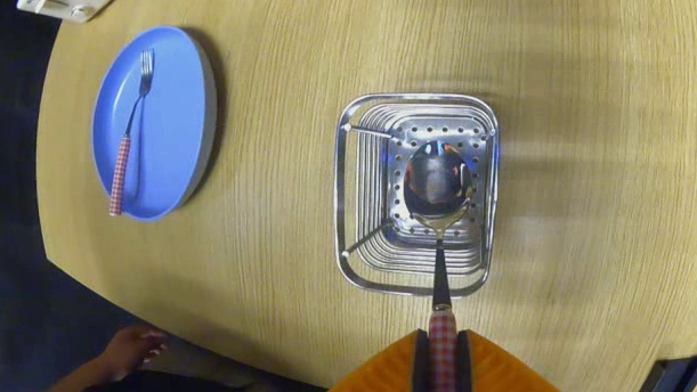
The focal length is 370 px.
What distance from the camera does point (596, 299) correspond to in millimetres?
224

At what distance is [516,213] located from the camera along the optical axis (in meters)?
0.240

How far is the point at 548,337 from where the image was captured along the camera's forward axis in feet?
0.794

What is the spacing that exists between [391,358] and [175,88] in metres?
0.341

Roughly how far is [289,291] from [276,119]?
0.169m

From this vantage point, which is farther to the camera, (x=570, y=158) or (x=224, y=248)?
(x=224, y=248)

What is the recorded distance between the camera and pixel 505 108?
0.234m

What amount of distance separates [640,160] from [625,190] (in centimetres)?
2.8

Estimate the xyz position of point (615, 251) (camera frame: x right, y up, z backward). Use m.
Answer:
(0.187, -0.048, -0.215)

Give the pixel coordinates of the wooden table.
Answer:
[641,138]

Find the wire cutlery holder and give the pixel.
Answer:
(362, 217)

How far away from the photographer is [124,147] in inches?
13.70

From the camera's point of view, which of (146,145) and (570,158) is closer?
(570,158)

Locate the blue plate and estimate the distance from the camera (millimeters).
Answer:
(168, 138), 344 millimeters

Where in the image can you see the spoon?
(438, 217)

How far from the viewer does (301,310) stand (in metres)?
0.323

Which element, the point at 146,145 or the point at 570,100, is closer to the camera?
the point at 570,100

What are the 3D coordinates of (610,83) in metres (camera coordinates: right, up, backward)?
(0.179, 0.093, -0.204)

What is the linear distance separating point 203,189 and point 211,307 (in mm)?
143

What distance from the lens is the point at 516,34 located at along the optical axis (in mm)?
225

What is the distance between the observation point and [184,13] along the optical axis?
0.335 metres
